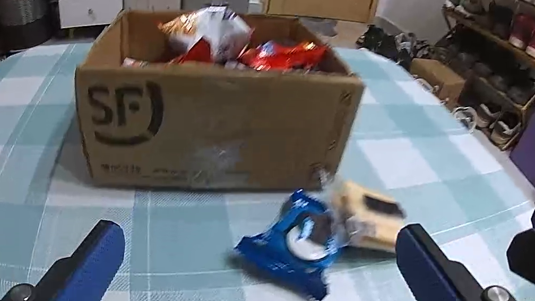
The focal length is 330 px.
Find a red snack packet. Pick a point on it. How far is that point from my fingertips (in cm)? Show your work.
Where the fingertips would meet: at (260, 217), depth ≈ 13.1 cm
Red snack packet: at (270, 56), depth ≈ 27.5 cm
Ahead = object depth − fingertip depth = 27.5 − 13.1 = 14.4 cm
Right of the fingertips ≈ 0.8 cm
Down from the fingertips ≈ -9.9 cm
Straight-line distance = √(ahead² + right² + down²) = √(14.4² + 0.8² + (-9.9)²) = 17.5 cm
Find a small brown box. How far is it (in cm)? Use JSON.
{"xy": [193, 126], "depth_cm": 22.0}
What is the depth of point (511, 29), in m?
1.161
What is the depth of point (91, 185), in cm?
24.6
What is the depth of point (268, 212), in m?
0.254
